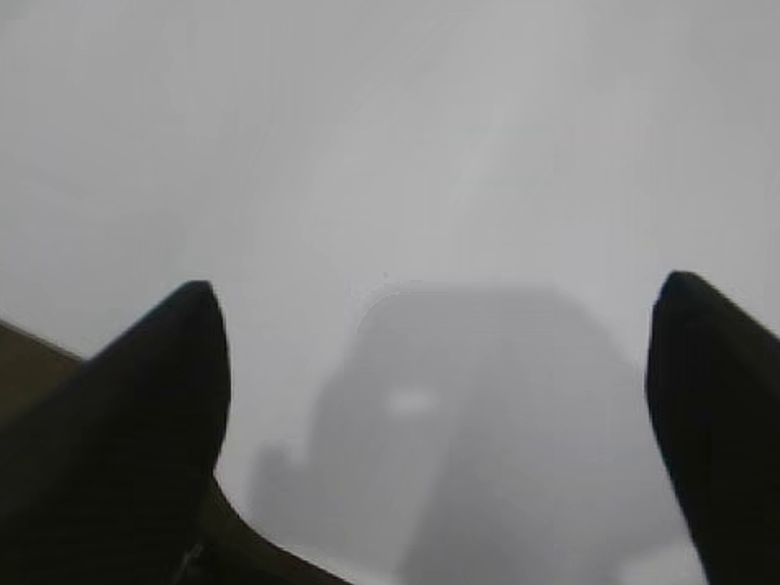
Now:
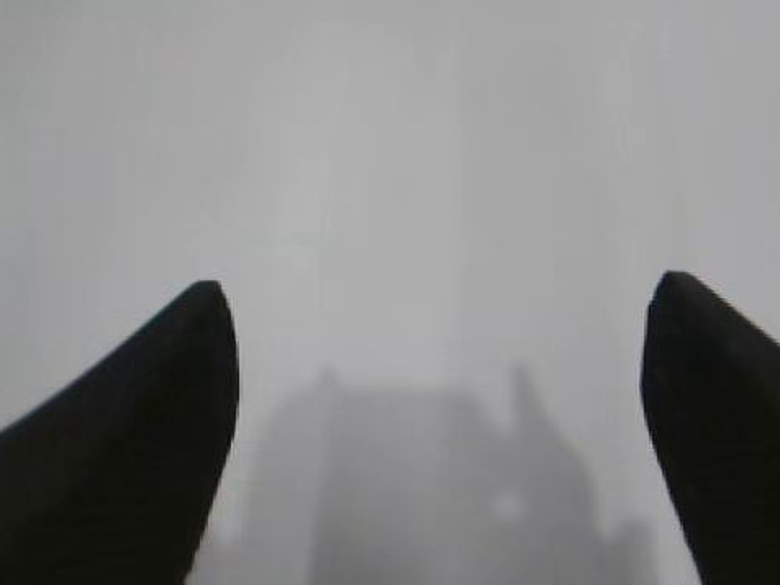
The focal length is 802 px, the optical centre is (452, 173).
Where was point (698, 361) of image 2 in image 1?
on the gripper
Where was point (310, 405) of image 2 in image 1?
[476, 342]
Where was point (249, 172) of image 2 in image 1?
[479, 88]
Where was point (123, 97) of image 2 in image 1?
out of view
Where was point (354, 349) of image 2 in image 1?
[534, 303]
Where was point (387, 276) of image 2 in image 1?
[587, 239]
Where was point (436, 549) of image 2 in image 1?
[560, 531]
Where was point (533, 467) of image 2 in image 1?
hidden
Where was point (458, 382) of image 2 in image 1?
[629, 374]
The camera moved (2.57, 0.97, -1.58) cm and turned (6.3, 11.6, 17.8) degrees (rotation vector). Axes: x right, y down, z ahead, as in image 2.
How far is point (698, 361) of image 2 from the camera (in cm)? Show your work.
In image 1: it moves with the camera, so can't triangulate
Depth ≈ 9.8 cm
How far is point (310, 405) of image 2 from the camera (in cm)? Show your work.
In image 1: (476, 342)
Lens distortion: small
Corrected for the turn = (476, 342) rotated by (-6.3, -11.6, -17.8) degrees = (380, 447)
Shift in x = 380 − 310 = 70 px
Pixels from centre = 380 − 452 = -72 px
Depth = (focal length × move right − pixels from centre × move ahead) ÷ shift = (802 × 2.57 − (-72) × (-1.58)) ÷ 70 = (2061.14 − 113.76) ÷ 70 = 1947.38 ÷ 70 = 27.8 cm
